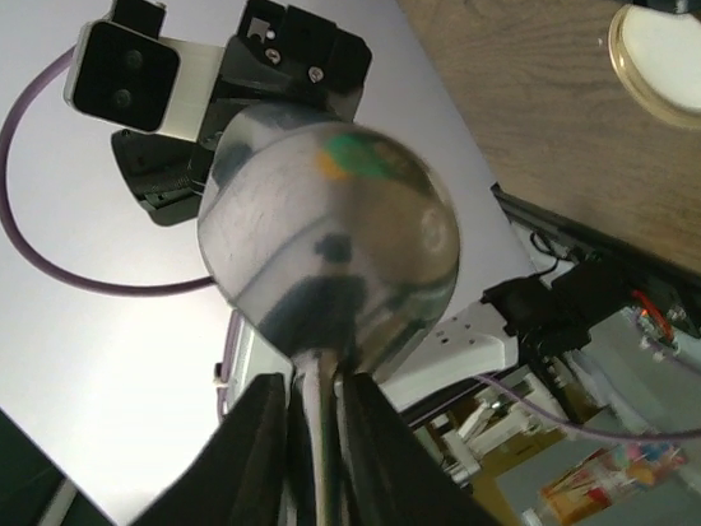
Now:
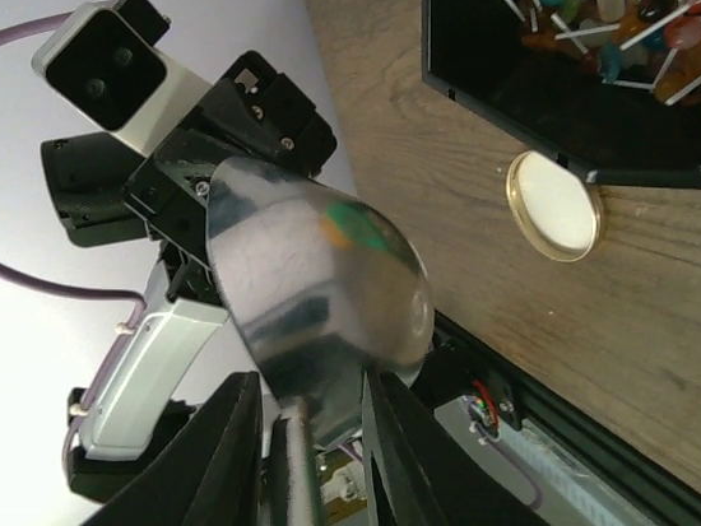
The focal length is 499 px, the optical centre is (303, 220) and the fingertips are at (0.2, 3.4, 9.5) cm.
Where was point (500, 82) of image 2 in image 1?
out of view
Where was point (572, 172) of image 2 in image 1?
[656, 7]
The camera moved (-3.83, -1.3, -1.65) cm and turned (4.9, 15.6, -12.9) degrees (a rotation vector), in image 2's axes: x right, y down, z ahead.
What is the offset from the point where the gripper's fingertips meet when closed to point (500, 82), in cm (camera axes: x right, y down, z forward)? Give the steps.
Match in image 1: out of view, so can't triangulate
Depth ≈ 29.3 cm
Right of the camera ≈ 11.7 cm
Down from the camera ≈ -8.2 cm
Offset = (right, down, depth) - fingertips = (11.7, -8.2, 29.3) - (0.2, 3.4, 9.5) = (11.5, -11.6, 19.8) cm
Would the fingertips close on that exact spot? no
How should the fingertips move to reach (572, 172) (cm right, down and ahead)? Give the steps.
Match in image 1: (656, 7)
Lens distortion: small
Corrected for the turn = (656, 7) rotated by (-4.9, -15.6, 12.9) degrees = (503, 137)
Shift in x = 503 - 572 = -69 px
Pixels from centre = 503 - 303 = 200 px
Depth = (focal length × move right - pixels from centre × move ahead) / shift = (499 × (-3.83) - 200 × (-1.65)) / (-69) = (-1911.17 - (-330)) / (-69) = -1581.17 / (-69) = 22.9 cm
Right of the camera ≈ 12.5 cm
Down from the camera ≈ -2.2 cm
Offset = (right, down, depth) - fingertips = (12.5, -2.2, 22.9) - (0.2, 3.4, 9.5) = (12.3, -5.6, 13.4) cm
Would the fingertips close on that exact spot? no
